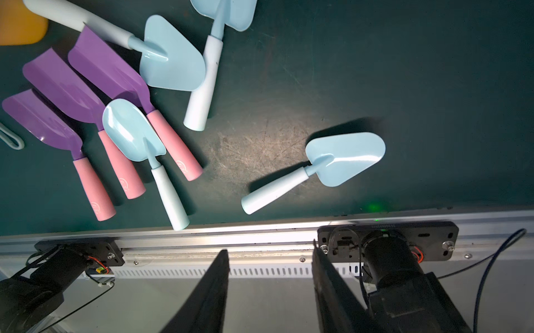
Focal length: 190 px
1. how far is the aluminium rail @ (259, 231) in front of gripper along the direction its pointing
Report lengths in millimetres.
177 millimetres or so.
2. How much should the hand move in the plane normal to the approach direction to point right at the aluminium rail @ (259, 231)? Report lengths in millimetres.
You'd move 15 millimetres left and 166 millimetres down.
